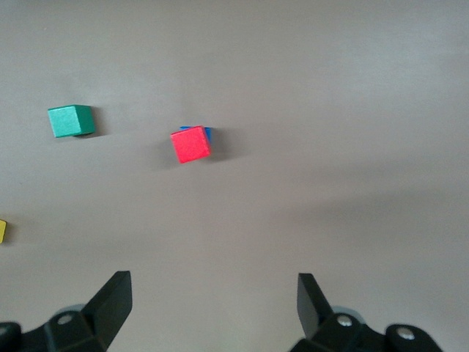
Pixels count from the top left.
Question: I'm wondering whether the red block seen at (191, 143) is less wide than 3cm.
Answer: No

